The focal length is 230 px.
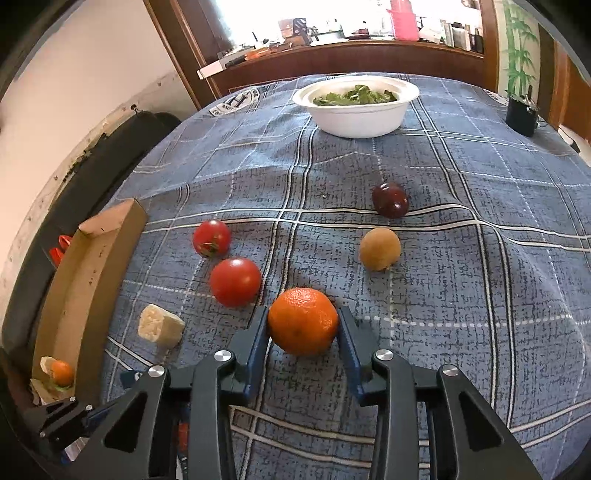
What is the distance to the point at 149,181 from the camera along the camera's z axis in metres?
0.34

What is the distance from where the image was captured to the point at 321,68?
1.860 ft

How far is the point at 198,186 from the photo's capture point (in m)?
0.25

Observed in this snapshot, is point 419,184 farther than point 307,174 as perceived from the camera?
No

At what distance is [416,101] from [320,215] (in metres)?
0.29

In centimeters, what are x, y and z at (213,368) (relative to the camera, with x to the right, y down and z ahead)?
(-3.0, 3.9, 6.6)

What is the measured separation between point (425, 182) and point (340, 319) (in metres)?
0.15

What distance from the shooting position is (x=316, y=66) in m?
0.57

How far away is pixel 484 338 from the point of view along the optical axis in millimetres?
95

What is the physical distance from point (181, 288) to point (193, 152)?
281 millimetres

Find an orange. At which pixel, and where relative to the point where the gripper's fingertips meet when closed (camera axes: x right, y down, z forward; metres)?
(303, 321), offset (0.000, -0.005, -0.028)

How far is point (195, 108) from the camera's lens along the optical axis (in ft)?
3.87

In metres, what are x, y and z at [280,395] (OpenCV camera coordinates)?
(-0.012, 0.080, 0.111)

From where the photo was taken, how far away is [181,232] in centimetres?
21.6

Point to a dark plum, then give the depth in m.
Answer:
[390,199], 0.151 m

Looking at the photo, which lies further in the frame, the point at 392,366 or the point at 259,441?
the point at 259,441

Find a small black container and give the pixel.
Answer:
(521, 116)

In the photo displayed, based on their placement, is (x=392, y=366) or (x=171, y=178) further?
(x=171, y=178)

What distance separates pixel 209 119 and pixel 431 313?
0.52 meters

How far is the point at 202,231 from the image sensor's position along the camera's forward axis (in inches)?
6.61
